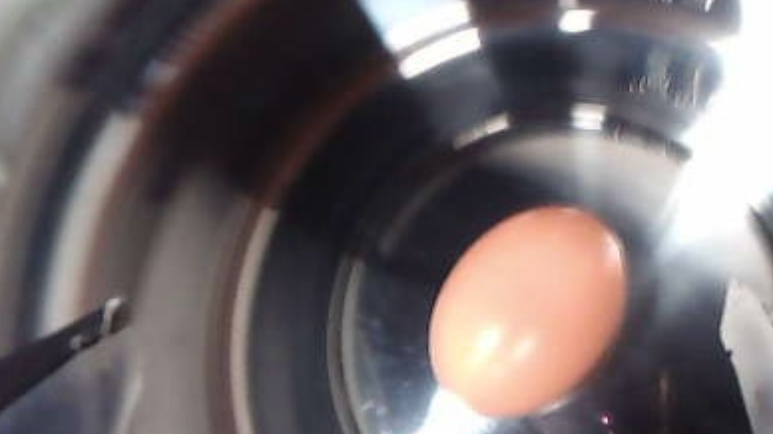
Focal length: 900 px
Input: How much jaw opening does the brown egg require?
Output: 4.1 centimetres
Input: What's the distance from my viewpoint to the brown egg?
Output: 21.0 centimetres
